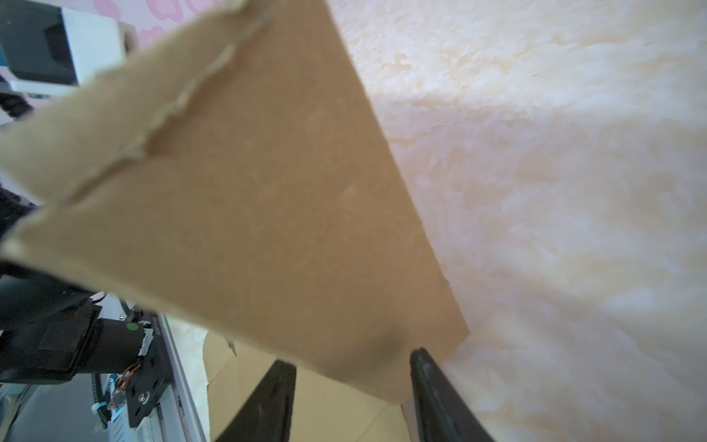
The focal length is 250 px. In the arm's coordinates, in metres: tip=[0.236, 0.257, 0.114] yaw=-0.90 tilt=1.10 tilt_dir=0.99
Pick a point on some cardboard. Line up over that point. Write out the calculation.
Cardboard: at (337, 413)
Where the gripper would land: (349, 363)
Offset right in the image ~ -0.075 m
Offset up in the image ~ -0.025 m
Image right, in the arm's axes = (cos(yaw), sin(yaw)) = (cos(-0.90), sin(-0.90)) = (0.622, -0.783)
Image up, in the arm's axes = (-sin(yaw), cos(yaw)) = (0.783, 0.622)
Move = offset right * image right + offset up * image up = -0.075 * (0.622, -0.783) + (-0.025) * (0.783, 0.622) = (-0.066, 0.043) m
Target = tip + move = (0.236, 0.257) + (-0.066, 0.043) = (0.170, 0.300) m
Distance to move = sqrt((-0.066)**2 + 0.043**2) = 0.079 m
Lined up before moving (within 0.02 m)? 0.079 >= 0.02, so no
